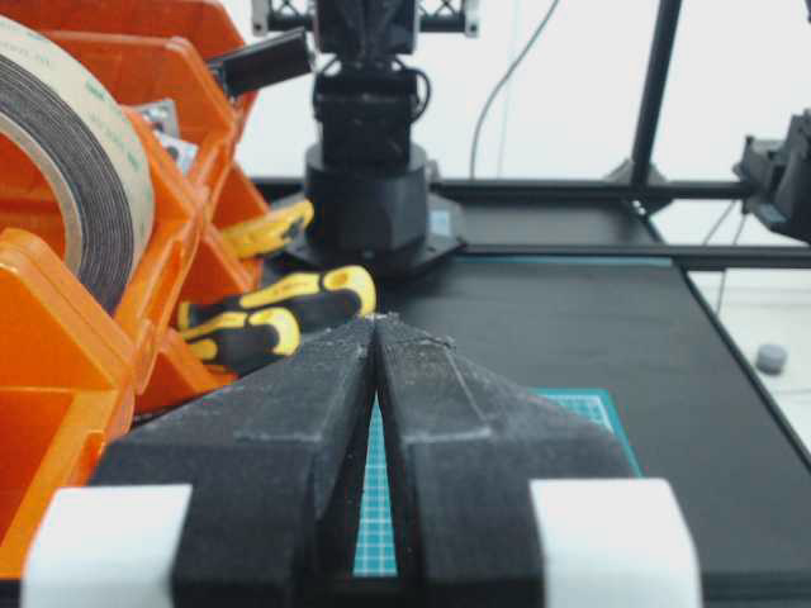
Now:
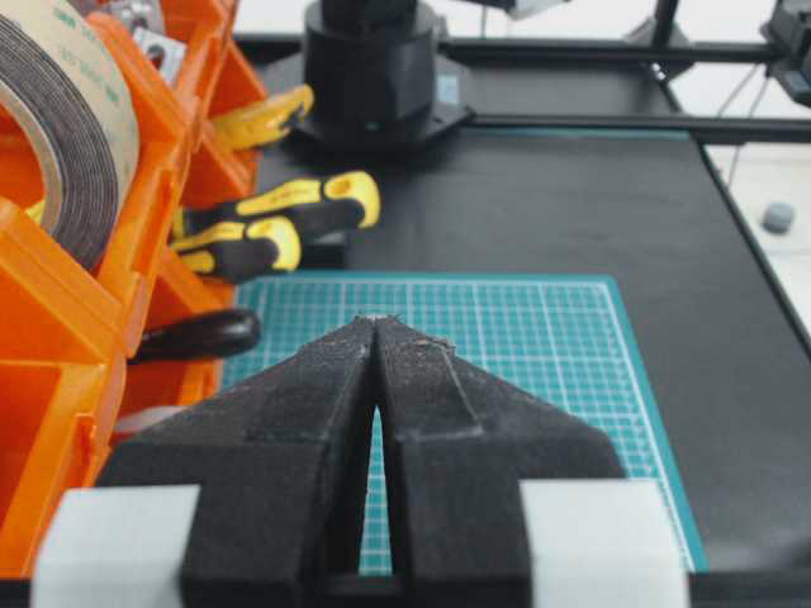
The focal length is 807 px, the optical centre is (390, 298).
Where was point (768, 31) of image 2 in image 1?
[740, 170]
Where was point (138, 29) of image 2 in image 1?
[156, 131]
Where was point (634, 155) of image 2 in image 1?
[620, 280]
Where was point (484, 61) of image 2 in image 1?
[474, 199]
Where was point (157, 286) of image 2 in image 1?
[161, 364]
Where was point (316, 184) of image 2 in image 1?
[315, 277]
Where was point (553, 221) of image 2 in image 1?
[545, 339]
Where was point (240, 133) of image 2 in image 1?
[242, 242]
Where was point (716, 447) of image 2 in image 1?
[720, 553]
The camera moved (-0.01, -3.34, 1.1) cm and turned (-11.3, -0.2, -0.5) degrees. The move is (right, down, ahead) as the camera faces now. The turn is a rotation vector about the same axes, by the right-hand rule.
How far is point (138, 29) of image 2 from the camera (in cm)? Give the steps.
Same point in image 1: (156, 131)
Lens distortion: small
Without the rotation = (156, 131) rotated by (11.3, 0.2, 0.5) degrees = (146, -46)
Disparity in y = -46 - 29 = -75 px
Pixels from centre = -46 - 298 = -344 px
Depth = (focal length × move down - pixels from centre × move ahead) / disparity = (807 × (-3.34) - (-344) × 1.1) / (-75) = (-2695.38 - (-378.4)) / (-75) = -2316.98 / (-75) = 30.9 cm
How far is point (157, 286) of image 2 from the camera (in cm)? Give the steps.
Same point in image 1: (161, 364)
Lens distortion: small
Without the rotation = (161, 364) rotated by (11.3, 0.2, 0.5) degrees = (163, 202)
Disparity in y = 202 - 286 = -84 px
Pixels from centre = 202 - 298 = -96 px
Depth = (focal length × move down - pixels from centre × move ahead) / disparity = (807 × (-3.34) - (-96) × 1.1) / (-84) = (-2695.38 - (-105.6)) / (-84) = -2589.78 / (-84) = 30.8 cm
